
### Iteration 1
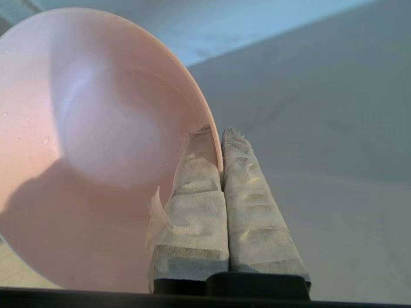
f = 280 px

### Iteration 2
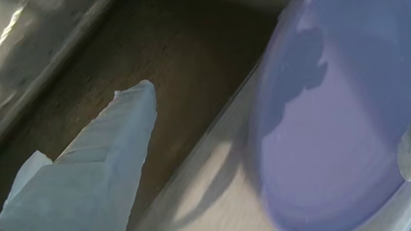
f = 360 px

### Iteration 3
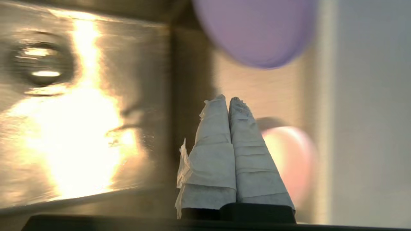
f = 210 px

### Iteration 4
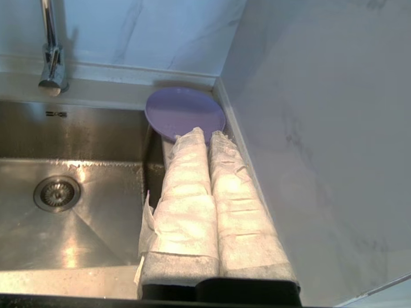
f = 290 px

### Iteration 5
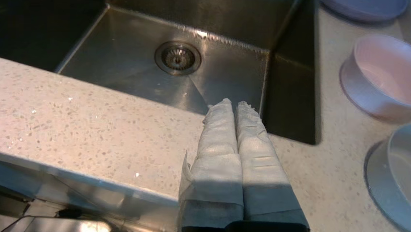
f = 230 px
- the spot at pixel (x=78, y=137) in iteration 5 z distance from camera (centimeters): 23.0
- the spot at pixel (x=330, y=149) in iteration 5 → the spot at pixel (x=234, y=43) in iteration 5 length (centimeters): 47.3
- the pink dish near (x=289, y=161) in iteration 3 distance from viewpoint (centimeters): 34.1
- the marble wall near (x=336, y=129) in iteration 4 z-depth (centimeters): 40.9
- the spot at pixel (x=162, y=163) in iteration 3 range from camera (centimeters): 50.1
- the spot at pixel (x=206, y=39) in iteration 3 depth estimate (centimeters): 31.9
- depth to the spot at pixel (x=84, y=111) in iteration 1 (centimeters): 16.1
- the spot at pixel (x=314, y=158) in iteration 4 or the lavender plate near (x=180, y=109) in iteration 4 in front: spot at pixel (x=314, y=158) in iteration 4
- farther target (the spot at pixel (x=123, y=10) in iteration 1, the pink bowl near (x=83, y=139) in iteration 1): spot at pixel (x=123, y=10) in iteration 1
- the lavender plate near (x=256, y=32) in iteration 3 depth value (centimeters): 30.2
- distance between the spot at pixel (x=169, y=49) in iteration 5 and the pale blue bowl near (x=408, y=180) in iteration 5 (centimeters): 55.9
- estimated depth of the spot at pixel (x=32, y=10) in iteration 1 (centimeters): 36.5
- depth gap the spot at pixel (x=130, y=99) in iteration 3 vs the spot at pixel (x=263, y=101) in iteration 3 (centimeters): 13.6
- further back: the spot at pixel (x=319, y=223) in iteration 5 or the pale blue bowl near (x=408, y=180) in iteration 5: pale blue bowl near (x=408, y=180) in iteration 5
